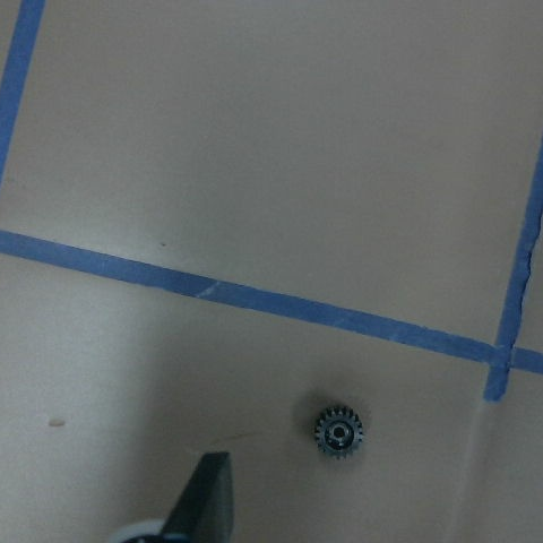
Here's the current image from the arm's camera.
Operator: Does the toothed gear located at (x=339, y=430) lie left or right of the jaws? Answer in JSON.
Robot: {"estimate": "left"}
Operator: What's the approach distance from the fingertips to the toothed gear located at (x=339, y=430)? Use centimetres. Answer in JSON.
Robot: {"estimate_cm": 7.5}
